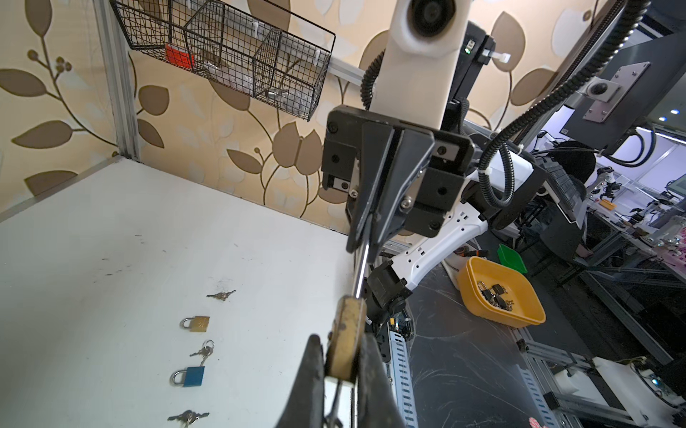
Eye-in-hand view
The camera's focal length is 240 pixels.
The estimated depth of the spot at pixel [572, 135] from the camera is 64.2 centimeters.
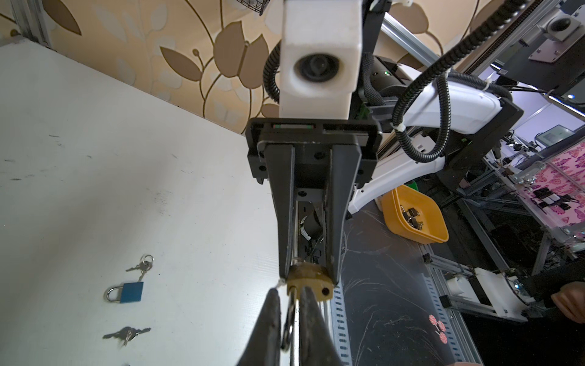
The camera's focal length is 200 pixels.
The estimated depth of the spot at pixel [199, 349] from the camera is 30.2 centimeters.
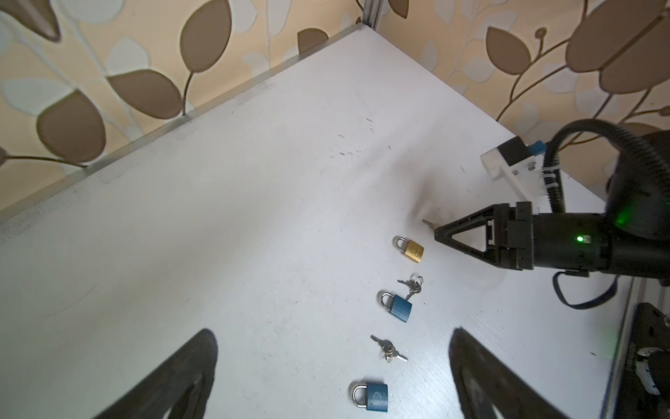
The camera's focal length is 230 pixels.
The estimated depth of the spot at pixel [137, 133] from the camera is 38.2 centimeters.
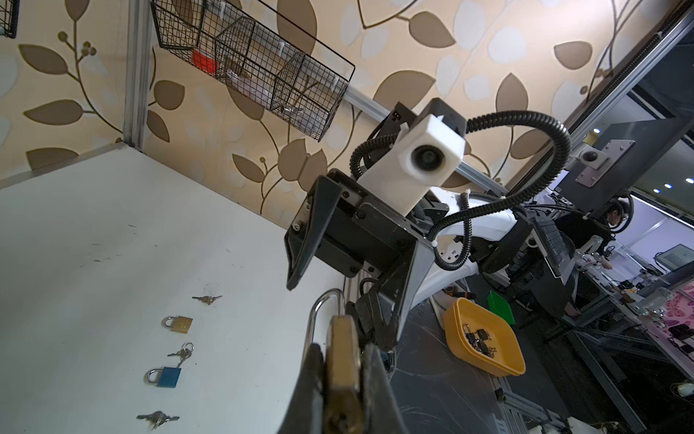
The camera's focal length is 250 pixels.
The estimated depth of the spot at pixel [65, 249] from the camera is 43.6 centimeters.
